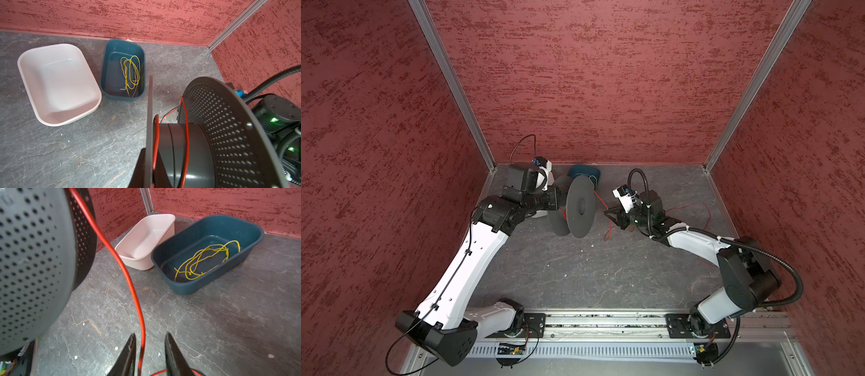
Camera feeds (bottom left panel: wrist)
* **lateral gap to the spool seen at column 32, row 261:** Left by 6.9 centimetres
